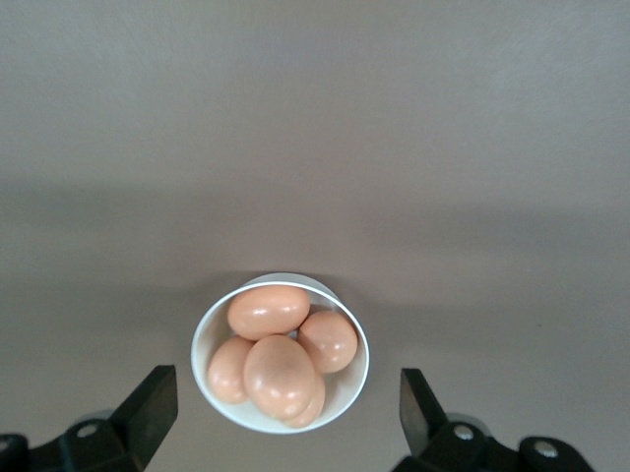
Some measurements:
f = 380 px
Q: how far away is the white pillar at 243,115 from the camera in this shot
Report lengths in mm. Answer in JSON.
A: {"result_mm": null}
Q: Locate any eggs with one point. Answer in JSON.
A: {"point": [278, 372]}
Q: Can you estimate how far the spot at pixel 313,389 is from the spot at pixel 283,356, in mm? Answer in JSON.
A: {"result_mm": 29}
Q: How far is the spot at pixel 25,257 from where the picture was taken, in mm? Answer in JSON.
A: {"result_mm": 284}
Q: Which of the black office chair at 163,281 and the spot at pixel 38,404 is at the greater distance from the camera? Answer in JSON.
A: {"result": null}
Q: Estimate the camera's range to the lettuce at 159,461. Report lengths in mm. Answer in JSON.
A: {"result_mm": null}
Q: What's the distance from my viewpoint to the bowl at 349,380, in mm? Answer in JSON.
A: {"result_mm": 277}
